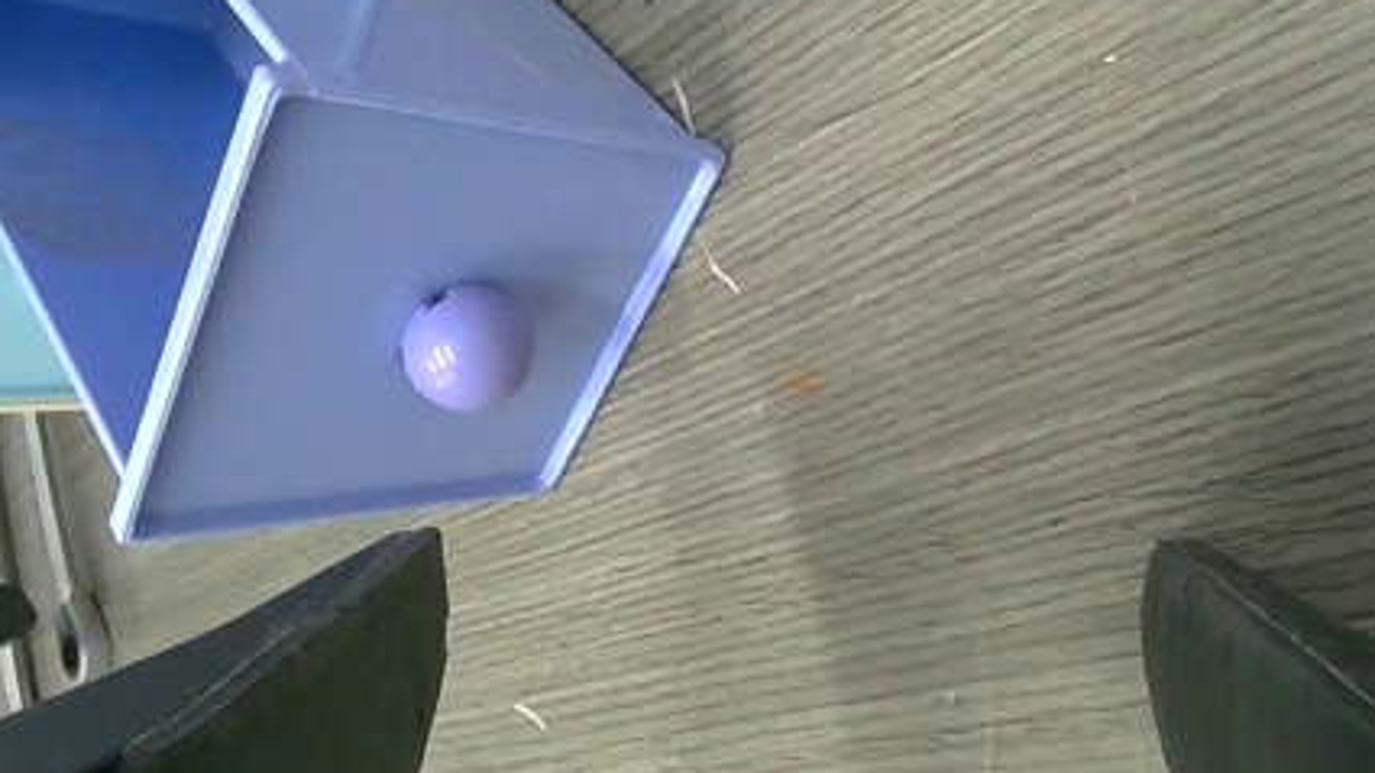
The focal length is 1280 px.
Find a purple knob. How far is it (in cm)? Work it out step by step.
Location: (470, 347)
Edges: (402, 349), (532, 349)
Size in the image = 532 - 402 = 130 px
Actual size ≈ 1.8 cm
Distance = focal length × actual size / size in the image = 1280 × 1.8 / 130 = 17.7 cm
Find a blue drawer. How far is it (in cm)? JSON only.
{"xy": [260, 108], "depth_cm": 14.5}
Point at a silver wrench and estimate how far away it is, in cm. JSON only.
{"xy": [82, 625], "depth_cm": 37.3}
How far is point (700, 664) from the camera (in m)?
0.209
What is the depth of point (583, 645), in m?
0.228
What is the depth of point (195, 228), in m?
0.239
